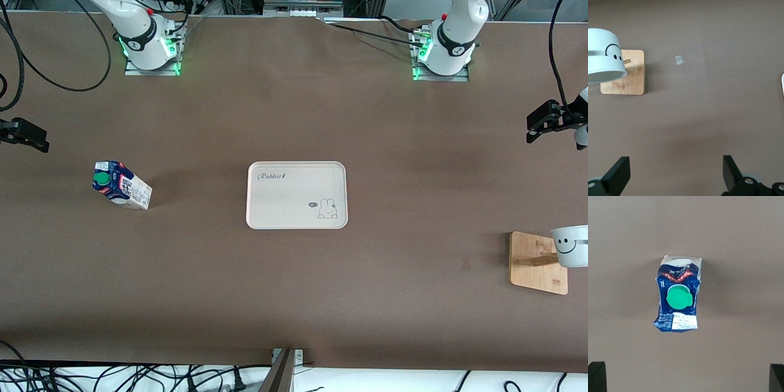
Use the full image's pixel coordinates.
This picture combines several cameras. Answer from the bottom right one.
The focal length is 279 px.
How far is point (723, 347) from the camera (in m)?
0.60
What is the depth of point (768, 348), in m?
0.60
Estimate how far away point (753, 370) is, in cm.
61.5
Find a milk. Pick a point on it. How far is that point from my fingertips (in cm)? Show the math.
Where the fingertips would meet: pixel (690, 370), depth: about 16.4 cm
Milk: pixel (678, 300), depth: about 37.4 cm
Ahead = object depth - fingertip depth = 37.4 - 16.4 = 21.0 cm
Right of the fingertips: about -3.1 cm
Down from the fingertips: about -1.8 cm
Distance = sqrt(ahead^2 + right^2 + down^2) = sqrt(21.0^2 + (-3.1)^2 + (-1.8)^2) = 21.3 cm
